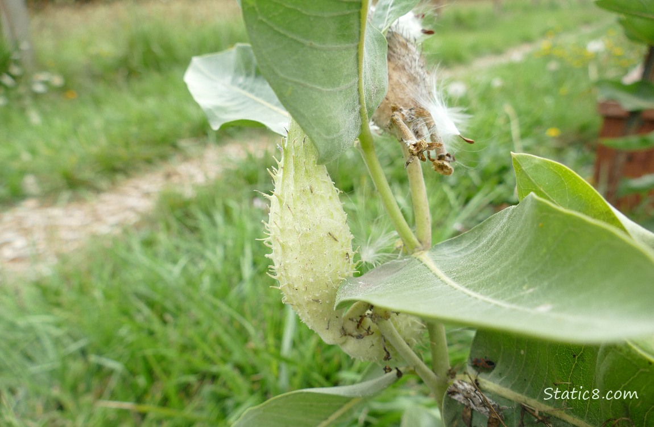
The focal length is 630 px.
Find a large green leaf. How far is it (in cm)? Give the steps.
Position in the image: (559, 187)
Edges: (513, 161), (624, 228)
Size in the image = √((624 - 513)² + (228 - 161)²) = 130 px
Actual size ≈ 4.6 cm
Distance = focal length · actual size / size in the image = 630 · 4.6 / 130 = 22.3 cm
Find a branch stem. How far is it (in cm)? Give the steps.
Position in the image: (418, 201)
Edges: (404, 144), (426, 248)
Size in the image = √((426 - 404)² + (248 - 144)²) = 106 px
Actual size ≈ 4.3 cm
Distance = focal length · actual size / size in the image = 630 · 4.3 / 106 = 25.6 cm
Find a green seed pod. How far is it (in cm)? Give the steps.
Position in the image: (319, 253)
Edges: (292, 121), (358, 357)
Size in the image = √((358 - 292)² + (357 - 121)²) = 245 px
Actual size ≈ 9.0 cm
Distance = focal length · actual size / size in the image = 630 · 9.0 / 245 = 23.1 cm
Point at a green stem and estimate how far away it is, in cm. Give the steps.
Position in the image: (386, 192)
Edges: (361, 130), (413, 252)
Size in the image = √((413 - 361)² + (252 - 130)²) = 133 px
Actual size ≈ 5.1 cm
Distance = focal length · actual size / size in the image = 630 · 5.1 / 133 = 24.2 cm
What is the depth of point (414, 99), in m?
0.258
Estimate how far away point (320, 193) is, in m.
0.229
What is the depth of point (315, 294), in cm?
23.4
